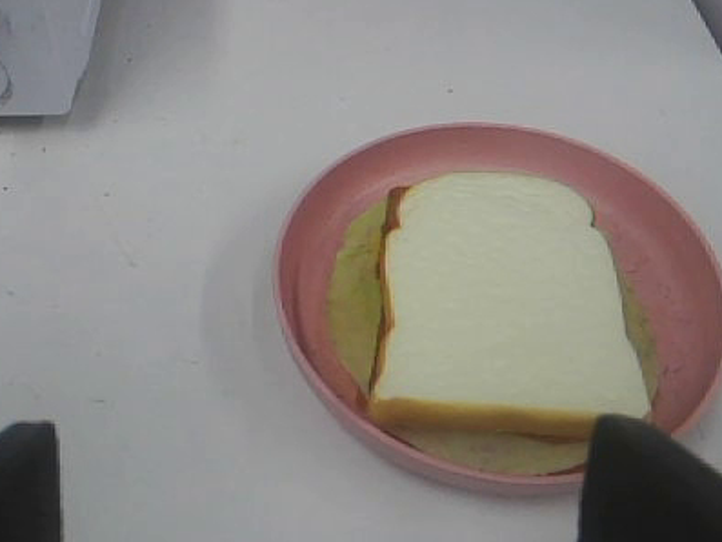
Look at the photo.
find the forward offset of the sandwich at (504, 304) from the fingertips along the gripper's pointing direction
Approx. 0.247 metres.

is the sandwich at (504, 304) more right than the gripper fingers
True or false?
True.

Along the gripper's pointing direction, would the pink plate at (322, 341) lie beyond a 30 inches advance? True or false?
False.

